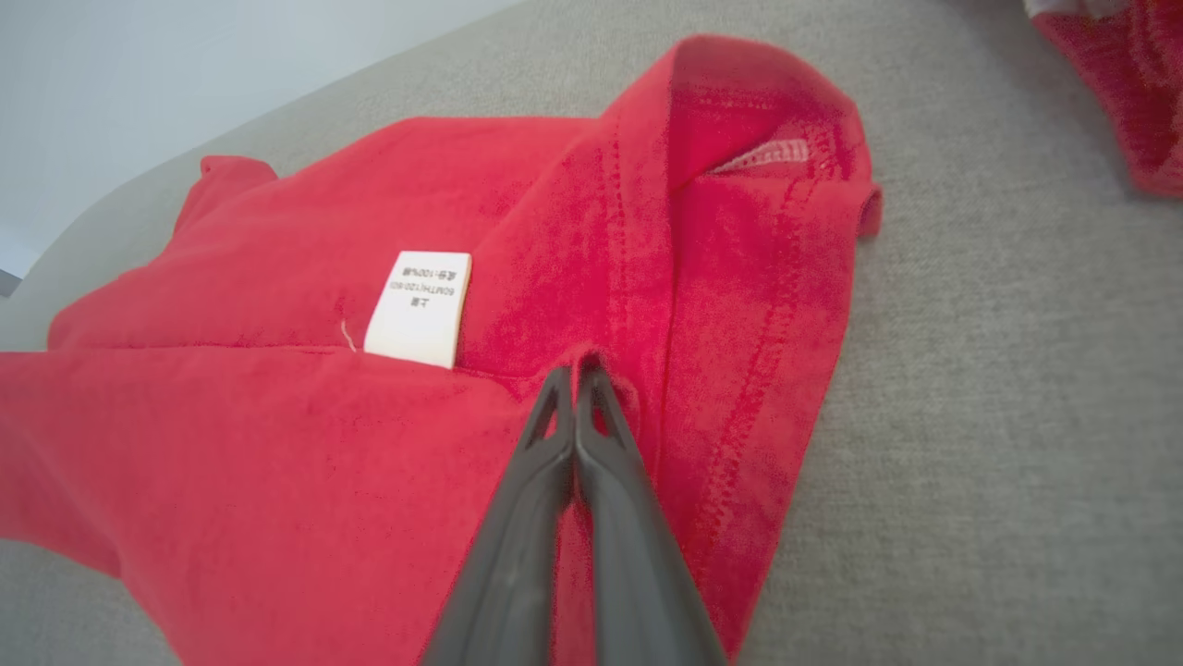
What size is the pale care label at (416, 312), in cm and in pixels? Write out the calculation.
Real size ≈ 3.4 cm
Edge pixels: (407, 360), (428, 252)
Size in the image = √((428 - 407)² + (360 - 252)²) = 110 px
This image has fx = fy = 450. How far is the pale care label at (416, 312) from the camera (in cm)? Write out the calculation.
Depth = focal length × real size / size in the image = 450 × 3.4 / 110 = 13.9 cm
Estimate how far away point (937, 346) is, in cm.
9.8
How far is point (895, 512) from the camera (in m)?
0.089
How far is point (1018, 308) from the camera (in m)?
0.095
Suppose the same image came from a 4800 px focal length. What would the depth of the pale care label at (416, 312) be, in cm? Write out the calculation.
Depth = focal length × real size / size in the image = 4800 × 3.4 / 110 = 148.4 cm
